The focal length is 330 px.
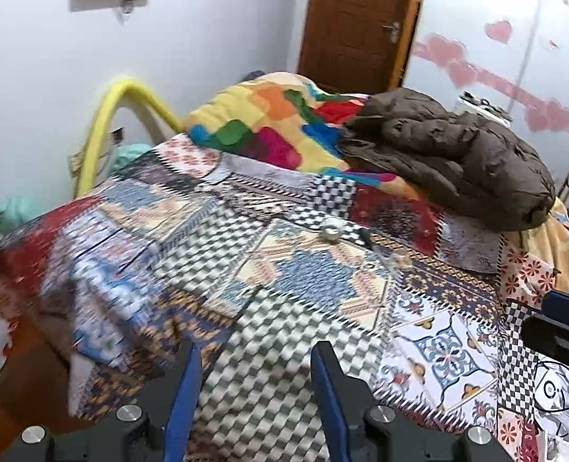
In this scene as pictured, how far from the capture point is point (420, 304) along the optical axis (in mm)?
490

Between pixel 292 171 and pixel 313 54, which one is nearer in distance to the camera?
pixel 292 171

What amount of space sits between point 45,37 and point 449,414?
141.8cm

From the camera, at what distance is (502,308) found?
56.0 cm

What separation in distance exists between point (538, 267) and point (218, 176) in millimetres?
774

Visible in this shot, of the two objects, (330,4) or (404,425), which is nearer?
(404,425)

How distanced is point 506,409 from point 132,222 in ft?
2.321

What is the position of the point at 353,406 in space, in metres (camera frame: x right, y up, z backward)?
(0.022, -0.052, -0.088)

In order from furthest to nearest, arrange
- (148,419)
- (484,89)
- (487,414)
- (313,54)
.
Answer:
(313,54), (484,89), (487,414), (148,419)

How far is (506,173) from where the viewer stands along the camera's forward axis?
528 mm

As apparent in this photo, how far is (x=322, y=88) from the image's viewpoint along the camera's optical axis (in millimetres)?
2846

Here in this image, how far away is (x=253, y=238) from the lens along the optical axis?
0.558m

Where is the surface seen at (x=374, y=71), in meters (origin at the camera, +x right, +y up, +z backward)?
(0.795, 1.398, -2.576)

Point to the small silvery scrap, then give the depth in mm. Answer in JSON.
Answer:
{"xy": [332, 230], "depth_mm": 600}

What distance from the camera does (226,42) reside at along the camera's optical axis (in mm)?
1796

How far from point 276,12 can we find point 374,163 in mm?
2169

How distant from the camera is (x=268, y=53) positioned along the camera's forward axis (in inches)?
94.19

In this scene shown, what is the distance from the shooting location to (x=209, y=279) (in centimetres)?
46.9
